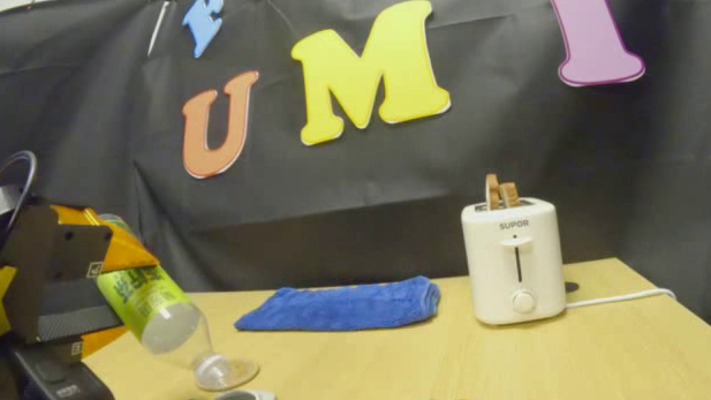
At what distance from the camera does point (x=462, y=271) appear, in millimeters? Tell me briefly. From the viewpoint of this photo, point (x=462, y=271) is 695 mm away.
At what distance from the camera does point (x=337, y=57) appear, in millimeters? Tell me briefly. From the viewpoint of this photo, point (x=337, y=57) is 814 mm away.
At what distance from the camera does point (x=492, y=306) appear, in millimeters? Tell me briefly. From the viewpoint of this photo, point (x=492, y=306) is 430 mm away.
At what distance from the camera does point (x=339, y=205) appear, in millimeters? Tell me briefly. From the viewpoint of this photo, point (x=339, y=205) is 799 mm away.
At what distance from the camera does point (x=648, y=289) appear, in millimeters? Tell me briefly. From the viewpoint of this photo, point (x=648, y=289) is 395 mm away.
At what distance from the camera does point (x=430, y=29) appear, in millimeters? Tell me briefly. From the viewpoint of this photo, point (x=430, y=29) is 691 mm away.
